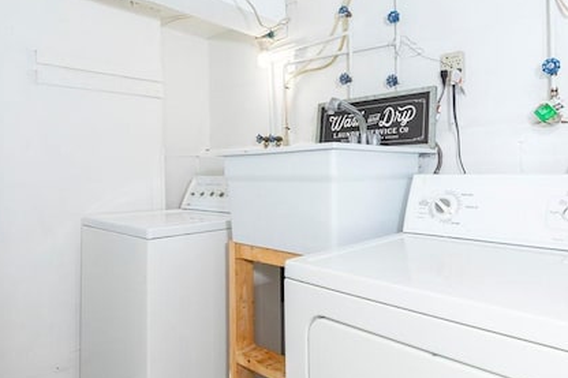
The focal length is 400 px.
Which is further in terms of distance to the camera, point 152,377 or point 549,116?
point 152,377

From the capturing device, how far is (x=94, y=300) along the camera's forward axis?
1.92m

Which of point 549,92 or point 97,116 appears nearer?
point 549,92

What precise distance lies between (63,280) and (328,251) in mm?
1570

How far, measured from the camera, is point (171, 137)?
2.60 metres

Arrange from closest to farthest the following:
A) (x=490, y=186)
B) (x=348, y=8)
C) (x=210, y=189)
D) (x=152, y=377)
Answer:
1. (x=490, y=186)
2. (x=152, y=377)
3. (x=348, y=8)
4. (x=210, y=189)

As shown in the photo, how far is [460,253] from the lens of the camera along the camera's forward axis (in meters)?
1.01

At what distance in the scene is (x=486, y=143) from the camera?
4.74 feet

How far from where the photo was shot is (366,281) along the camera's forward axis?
2.57 feet

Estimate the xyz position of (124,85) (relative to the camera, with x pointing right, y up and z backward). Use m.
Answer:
(-0.86, 0.57, -2.22)

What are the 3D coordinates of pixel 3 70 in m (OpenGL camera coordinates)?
(-1.25, 0.54, -1.86)

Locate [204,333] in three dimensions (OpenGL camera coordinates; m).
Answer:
(-0.32, -0.60, -1.70)

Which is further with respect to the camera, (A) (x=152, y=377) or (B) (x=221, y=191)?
(B) (x=221, y=191)

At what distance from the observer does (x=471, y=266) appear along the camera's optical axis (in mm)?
870

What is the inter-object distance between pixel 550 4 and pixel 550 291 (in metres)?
1.08

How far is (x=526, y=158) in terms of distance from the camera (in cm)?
135

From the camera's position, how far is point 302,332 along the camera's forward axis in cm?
92

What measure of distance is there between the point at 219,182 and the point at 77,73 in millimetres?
892

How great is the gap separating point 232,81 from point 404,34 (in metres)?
1.25

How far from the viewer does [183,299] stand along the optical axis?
1.63 meters

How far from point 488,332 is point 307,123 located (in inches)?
62.7

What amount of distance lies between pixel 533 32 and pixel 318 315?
4.03 feet

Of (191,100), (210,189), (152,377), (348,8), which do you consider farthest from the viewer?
(191,100)
